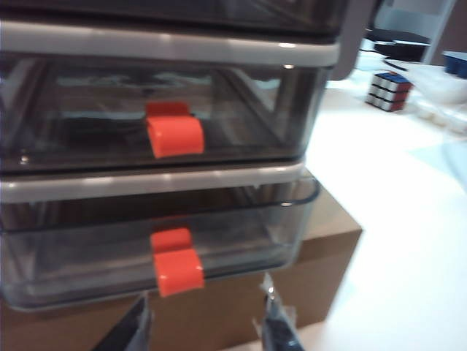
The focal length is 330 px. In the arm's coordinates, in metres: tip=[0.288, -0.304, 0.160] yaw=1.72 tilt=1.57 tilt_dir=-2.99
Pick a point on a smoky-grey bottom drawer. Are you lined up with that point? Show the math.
Smoky-grey bottom drawer: pixel (146, 253)
Where the gripper would land if it went straight down: below the image
Offset right in the image ≈ -0.029 m
Offset up in the image ≈ 0.046 m
Image right, in the arm's axes = (cos(yaw), sin(yaw)) = (cos(1.72), sin(1.72)) = (-0.149, 0.989)
Image up, in the arm's axes = (-sin(yaw), cos(yaw)) = (-0.989, -0.149)
Move = offset right * image right + offset up * image up = -0.029 * (-0.149, 0.989) + 0.046 * (-0.989, -0.149) = (-0.041, -0.036) m
Goal = tip + move = (0.288, -0.304) + (-0.041, -0.036) = (0.247, -0.340) m
Length of the move = sqrt((-0.041)^2 + (-0.036)^2) = 0.055 m
Lined up (within 0.02 m)? 0.055 >= 0.02, so no
